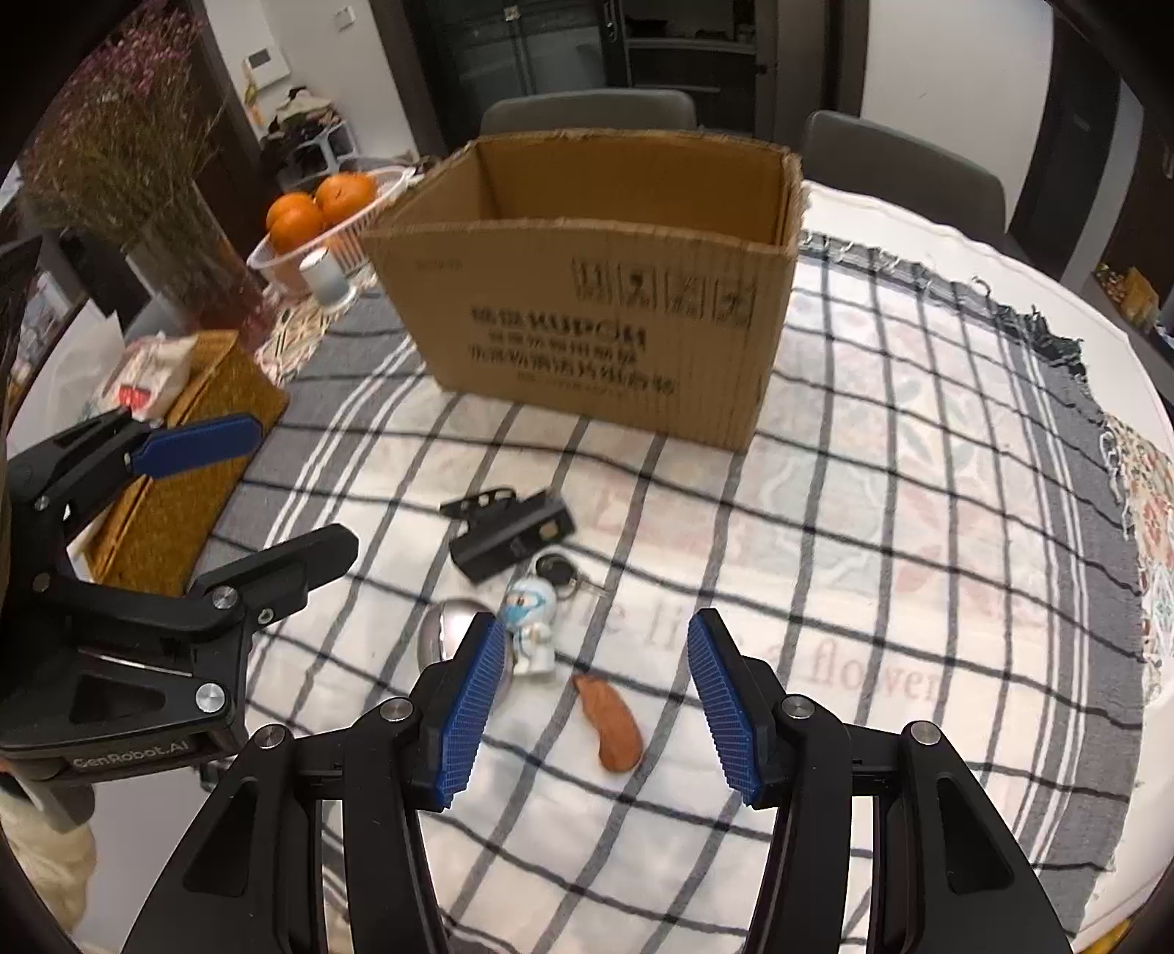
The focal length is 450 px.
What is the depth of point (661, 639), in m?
0.228
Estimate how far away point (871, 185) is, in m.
0.453
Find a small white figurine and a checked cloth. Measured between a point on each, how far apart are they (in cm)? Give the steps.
Small white figurine: pixel (532, 601), depth ~ 22.0 cm
Checked cloth: pixel (915, 538), depth ~ 23.1 cm
Offset across the image ~ 23.3 cm
Depth offset = 23.1 - 22.0 = 1.1 cm
Total distance = sqrt(offset across the image**2 + depth offset**2) = sqrt(23.3**2 + 1.1**2) = 23.3 cm
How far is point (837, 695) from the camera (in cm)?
19.9
